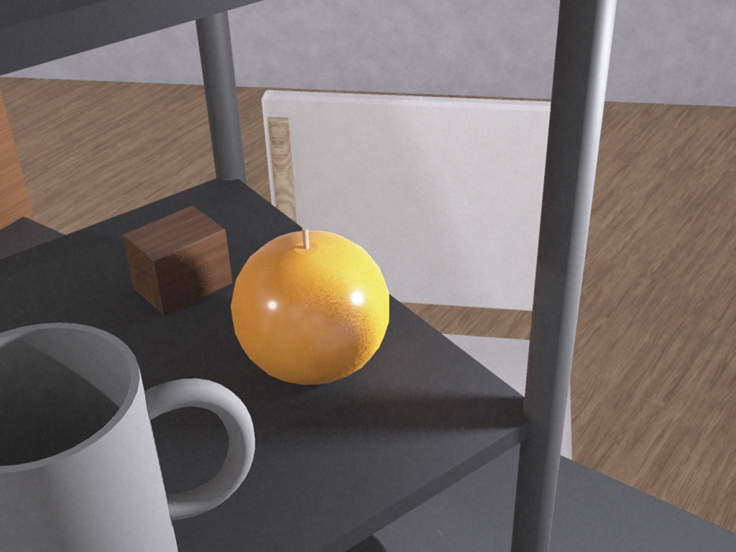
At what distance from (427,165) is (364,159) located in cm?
8.4

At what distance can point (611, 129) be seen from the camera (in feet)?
9.79

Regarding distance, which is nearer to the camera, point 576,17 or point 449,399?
point 576,17

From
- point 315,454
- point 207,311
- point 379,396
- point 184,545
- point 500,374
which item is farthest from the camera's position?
point 500,374

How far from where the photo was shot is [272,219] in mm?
598

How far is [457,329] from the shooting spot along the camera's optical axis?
7.373ft

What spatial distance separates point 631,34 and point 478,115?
190.5 centimetres

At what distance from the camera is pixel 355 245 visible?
0.47m

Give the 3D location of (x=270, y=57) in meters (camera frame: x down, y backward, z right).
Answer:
(-0.698, -3.208, -0.311)

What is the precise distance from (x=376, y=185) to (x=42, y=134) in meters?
1.99

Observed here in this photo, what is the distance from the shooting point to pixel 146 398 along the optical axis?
35.4cm

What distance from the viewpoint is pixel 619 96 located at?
3115 millimetres

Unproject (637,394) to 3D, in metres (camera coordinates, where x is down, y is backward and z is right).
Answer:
(0.243, -2.064, 0.554)

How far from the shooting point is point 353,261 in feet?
1.49

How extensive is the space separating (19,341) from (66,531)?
7.6cm

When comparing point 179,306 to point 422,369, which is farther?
point 179,306

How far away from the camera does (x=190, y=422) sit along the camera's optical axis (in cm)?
46.2
